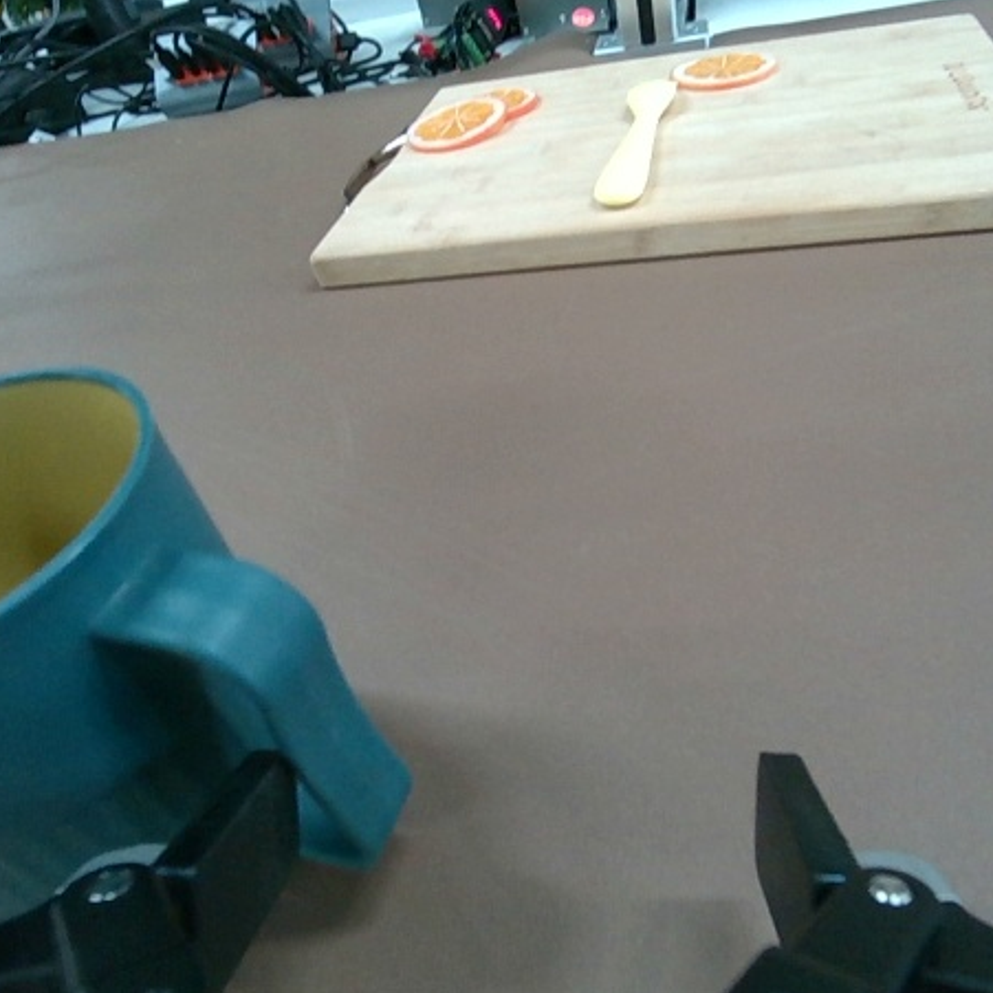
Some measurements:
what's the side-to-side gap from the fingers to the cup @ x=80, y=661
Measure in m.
left by 0.065 m
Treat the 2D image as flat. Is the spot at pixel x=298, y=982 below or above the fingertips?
below
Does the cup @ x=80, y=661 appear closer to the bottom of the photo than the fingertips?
no
